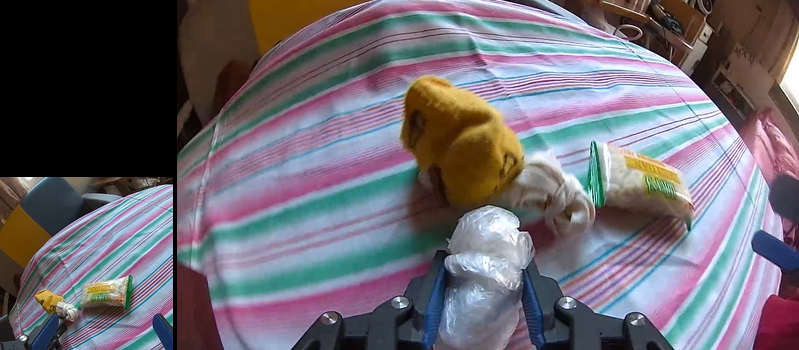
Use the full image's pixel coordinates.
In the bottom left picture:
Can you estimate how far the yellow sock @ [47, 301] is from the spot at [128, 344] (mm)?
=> 192 millimetres
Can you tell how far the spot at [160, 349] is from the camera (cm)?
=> 9.6 centimetres
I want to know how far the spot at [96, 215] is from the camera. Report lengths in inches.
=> 15.1 inches
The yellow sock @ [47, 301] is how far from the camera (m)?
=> 0.239 metres
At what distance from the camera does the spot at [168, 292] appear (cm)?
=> 13.7 centimetres
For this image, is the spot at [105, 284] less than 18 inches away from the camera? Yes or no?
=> Yes
